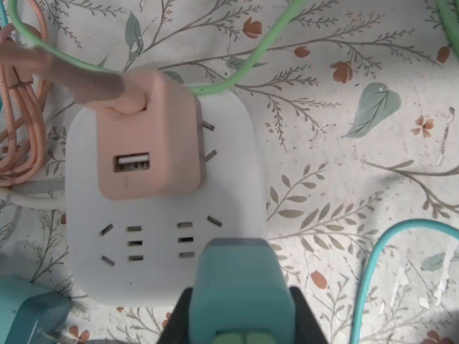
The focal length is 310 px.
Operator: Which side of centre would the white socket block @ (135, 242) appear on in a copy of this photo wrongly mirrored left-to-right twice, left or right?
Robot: left
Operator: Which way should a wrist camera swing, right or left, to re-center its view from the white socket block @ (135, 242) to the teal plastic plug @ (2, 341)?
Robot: left
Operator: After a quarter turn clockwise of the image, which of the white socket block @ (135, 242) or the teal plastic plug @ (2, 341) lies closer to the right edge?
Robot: the white socket block
